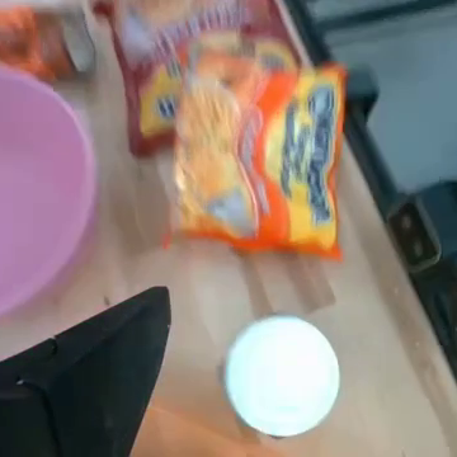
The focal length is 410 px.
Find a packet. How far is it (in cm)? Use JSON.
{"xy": [260, 116], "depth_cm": 27.2}
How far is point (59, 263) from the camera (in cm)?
20.9
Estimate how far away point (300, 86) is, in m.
0.28
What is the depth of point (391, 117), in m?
1.30
